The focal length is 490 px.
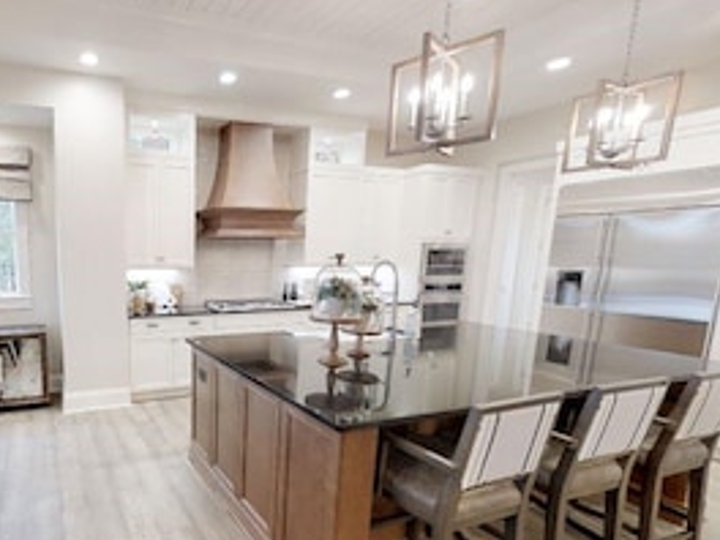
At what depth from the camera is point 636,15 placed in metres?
3.38

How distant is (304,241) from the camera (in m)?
4.82

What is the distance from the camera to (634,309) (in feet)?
14.0

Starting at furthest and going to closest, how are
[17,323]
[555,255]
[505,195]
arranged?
1. [505,195]
2. [555,255]
3. [17,323]

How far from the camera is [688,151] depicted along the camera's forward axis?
160 inches

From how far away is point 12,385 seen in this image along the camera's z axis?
333 centimetres

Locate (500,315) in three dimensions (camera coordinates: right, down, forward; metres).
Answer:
(1.31, 0.52, 5.81)

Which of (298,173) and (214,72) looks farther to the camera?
(298,173)

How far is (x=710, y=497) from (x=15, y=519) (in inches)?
154

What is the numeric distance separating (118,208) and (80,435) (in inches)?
69.2

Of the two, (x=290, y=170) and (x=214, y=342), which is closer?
(x=214, y=342)

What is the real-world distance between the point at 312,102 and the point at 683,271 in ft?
10.1

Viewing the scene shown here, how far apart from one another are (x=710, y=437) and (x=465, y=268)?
335 cm

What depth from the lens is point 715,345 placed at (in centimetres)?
387

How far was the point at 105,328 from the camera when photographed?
3.56 m

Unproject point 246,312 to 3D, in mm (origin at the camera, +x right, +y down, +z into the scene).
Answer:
(-1169, 403, 4345)

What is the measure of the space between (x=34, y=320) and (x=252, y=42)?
3.09 metres

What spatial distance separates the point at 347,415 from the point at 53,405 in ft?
10.9

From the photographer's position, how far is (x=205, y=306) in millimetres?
4398

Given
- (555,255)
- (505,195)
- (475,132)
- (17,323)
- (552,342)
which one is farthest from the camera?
(505,195)

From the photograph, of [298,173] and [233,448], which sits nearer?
[233,448]

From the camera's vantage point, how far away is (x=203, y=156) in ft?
14.8

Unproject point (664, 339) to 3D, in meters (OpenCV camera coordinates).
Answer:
(1.99, 0.52, 4.09)
